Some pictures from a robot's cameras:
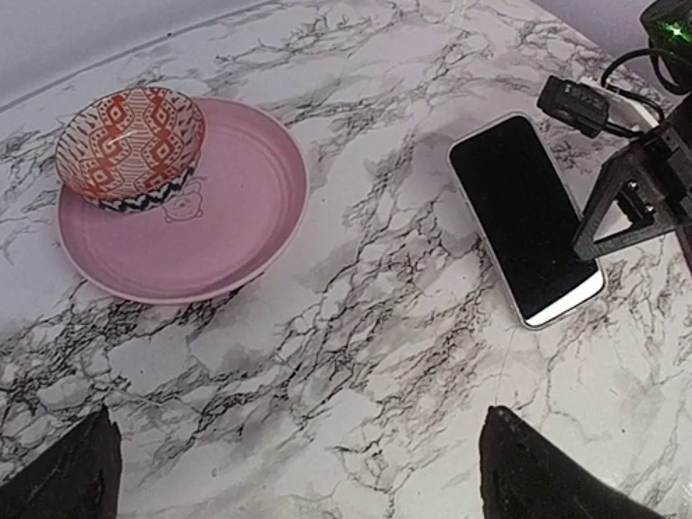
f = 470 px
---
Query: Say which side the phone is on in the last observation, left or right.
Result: Right
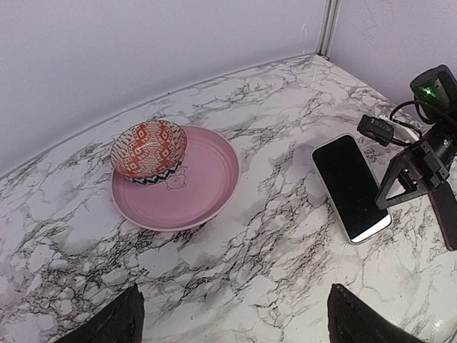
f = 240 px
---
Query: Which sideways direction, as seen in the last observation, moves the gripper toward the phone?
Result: Right
